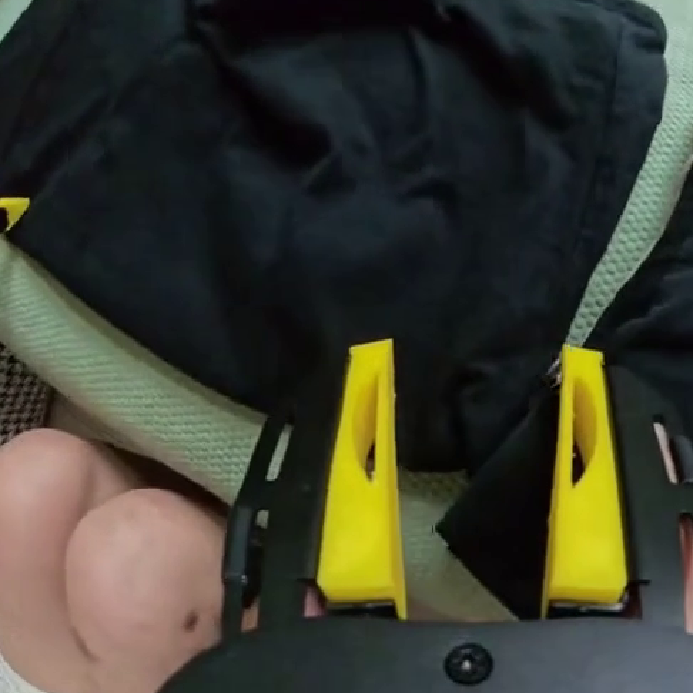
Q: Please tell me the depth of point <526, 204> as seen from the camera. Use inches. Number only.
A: 7.6
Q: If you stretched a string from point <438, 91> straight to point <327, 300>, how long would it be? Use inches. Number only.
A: 5.7
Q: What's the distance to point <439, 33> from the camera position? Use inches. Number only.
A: 8.6
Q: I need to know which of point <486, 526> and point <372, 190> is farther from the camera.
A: point <372, 190>
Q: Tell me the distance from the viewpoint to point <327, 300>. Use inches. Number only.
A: 8.8
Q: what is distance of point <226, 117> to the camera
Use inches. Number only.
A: 9.8
